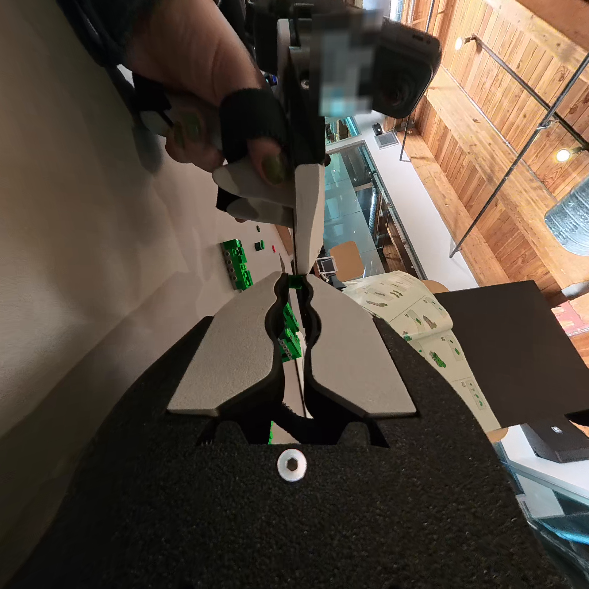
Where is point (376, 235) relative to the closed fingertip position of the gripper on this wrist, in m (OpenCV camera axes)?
(1.528, -1.089, 4.477)

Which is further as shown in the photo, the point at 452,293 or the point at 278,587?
the point at 452,293

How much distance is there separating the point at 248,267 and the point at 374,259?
4406 mm

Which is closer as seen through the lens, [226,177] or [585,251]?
[226,177]

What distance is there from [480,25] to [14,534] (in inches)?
203.91

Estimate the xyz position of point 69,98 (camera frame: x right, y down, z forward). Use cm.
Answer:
(-9.9, -8.6, 10.9)

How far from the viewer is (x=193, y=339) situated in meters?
0.08

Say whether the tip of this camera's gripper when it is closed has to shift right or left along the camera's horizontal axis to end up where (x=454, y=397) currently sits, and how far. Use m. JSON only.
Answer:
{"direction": "right", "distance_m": 0.043}

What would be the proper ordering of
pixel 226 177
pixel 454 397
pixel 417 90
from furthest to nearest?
pixel 417 90 → pixel 226 177 → pixel 454 397

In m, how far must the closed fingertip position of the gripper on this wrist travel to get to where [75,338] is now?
0.10

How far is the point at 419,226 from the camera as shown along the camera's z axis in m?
4.40

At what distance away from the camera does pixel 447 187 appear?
175.81 inches

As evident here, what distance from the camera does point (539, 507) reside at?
107.98 inches

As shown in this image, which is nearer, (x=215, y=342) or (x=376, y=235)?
(x=215, y=342)

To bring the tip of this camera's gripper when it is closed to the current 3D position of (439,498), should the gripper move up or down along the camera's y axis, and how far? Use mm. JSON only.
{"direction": "down", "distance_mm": 47}

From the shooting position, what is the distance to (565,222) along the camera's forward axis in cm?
182.5

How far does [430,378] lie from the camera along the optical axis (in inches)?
2.84

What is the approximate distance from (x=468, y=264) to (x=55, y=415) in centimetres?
476.4

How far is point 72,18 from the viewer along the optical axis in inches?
4.70

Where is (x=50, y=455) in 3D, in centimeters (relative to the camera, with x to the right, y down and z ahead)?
(-7.1, 4.7, 7.2)

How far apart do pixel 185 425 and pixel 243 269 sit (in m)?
0.20

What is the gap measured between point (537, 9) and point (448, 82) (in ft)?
5.99

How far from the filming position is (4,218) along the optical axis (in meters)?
0.07

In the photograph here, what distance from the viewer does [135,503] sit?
0.04m

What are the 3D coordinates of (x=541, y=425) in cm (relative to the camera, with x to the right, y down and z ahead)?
(281.7, 149.0, 282.0)

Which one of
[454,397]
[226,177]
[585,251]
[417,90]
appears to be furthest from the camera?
[585,251]

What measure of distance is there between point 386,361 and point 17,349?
4.24 inches
